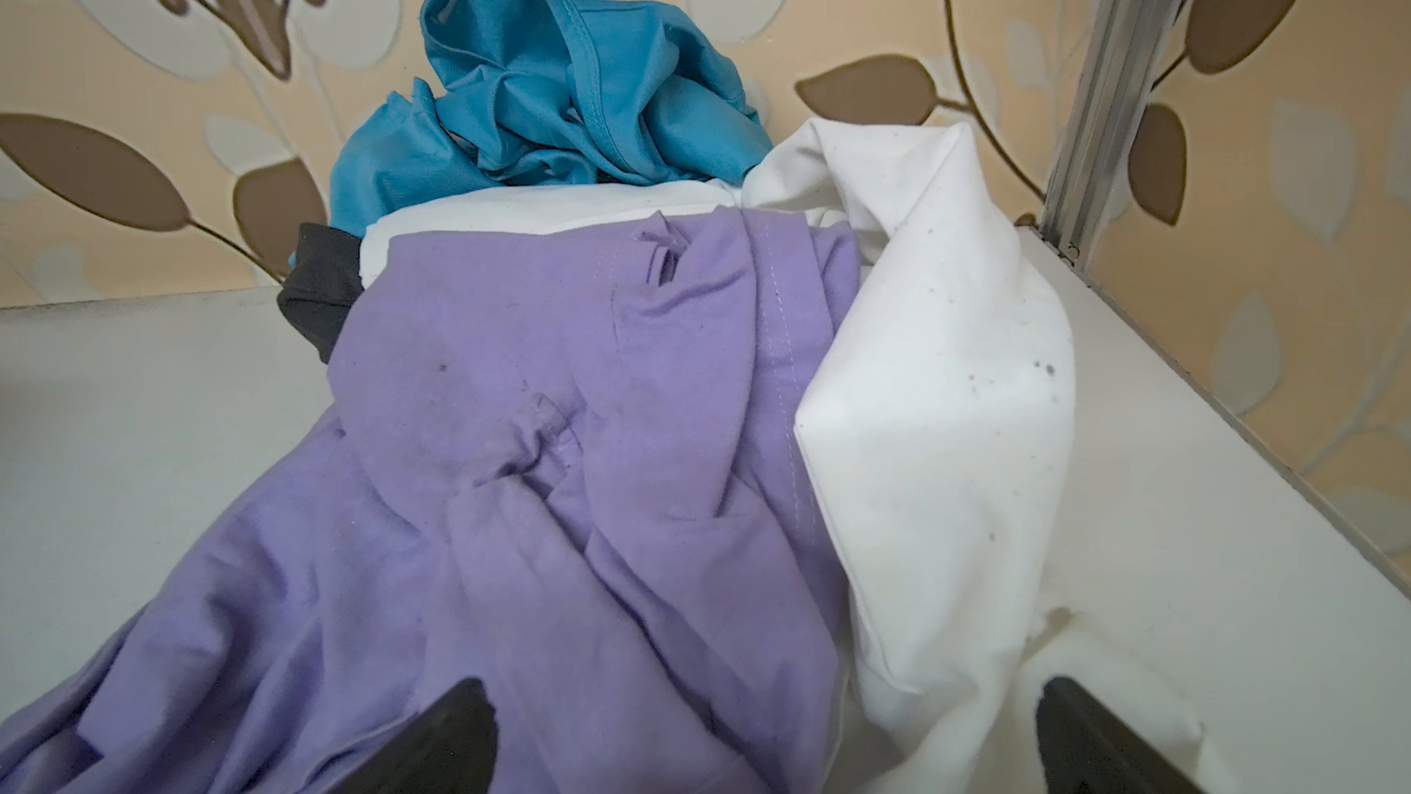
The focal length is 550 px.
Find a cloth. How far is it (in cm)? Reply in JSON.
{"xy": [319, 294], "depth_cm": 26.5}
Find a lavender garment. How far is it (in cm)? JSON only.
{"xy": [538, 516], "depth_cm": 15.4}
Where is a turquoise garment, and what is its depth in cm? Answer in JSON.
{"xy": [592, 89], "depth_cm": 28.7}
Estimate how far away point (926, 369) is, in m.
0.137
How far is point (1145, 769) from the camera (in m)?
0.070
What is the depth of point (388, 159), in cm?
29.4
